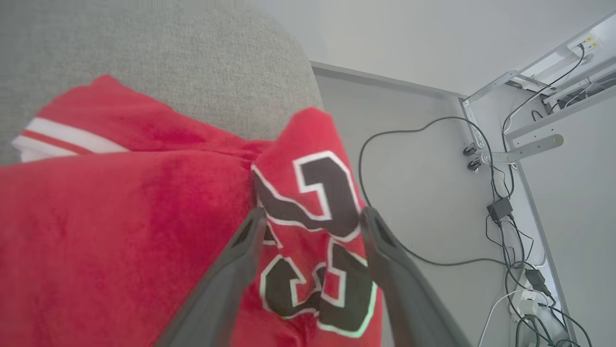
From where this photo was taken, how far away is the surface at (176,23)?
[A] 102 millimeters
[B] 52 millimeters
[C] 202 millimeters
[D] 399 millimeters

C

How much distance separates the camera from the surface at (363,28)?
[A] 559 millimeters
[B] 196 millimeters
[C] 278 millimeters
[D] 394 millimeters

A

the surface at (499,221) further than 1500 millimeters from cam
[A] Yes
[B] No

B

The surface at (48,86) is how far from the camera?
[A] 329 millimeters
[B] 161 millimeters

B

What is the depth value of the surface at (155,86)?
[A] 101 millimeters
[B] 190 millimeters
[C] 53 millimeters
[D] 28 millimeters

B

depth check: the surface at (45,98) vs the surface at (134,74), which is farther
[A] the surface at (45,98)
[B] the surface at (134,74)

B

For the log: distance between the surface at (48,86) and the surface at (176,23)?
[A] 173 millimeters
[B] 107 millimeters

B

